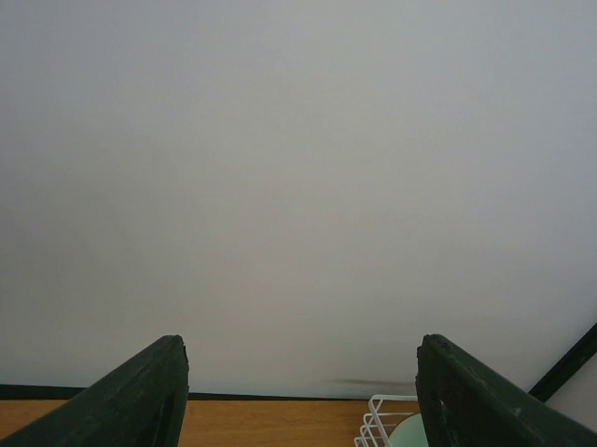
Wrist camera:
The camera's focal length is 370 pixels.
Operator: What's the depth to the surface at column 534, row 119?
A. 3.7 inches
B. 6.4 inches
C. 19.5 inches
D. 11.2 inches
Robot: C. 19.5 inches
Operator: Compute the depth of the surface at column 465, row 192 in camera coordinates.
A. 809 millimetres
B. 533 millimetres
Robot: B. 533 millimetres
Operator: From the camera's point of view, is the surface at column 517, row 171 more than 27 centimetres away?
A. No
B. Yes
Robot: B. Yes
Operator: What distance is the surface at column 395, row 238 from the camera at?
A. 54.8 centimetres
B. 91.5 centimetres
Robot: A. 54.8 centimetres
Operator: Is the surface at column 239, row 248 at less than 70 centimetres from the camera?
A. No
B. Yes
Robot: B. Yes
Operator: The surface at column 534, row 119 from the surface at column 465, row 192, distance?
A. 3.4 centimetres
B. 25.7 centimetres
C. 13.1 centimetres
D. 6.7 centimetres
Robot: C. 13.1 centimetres
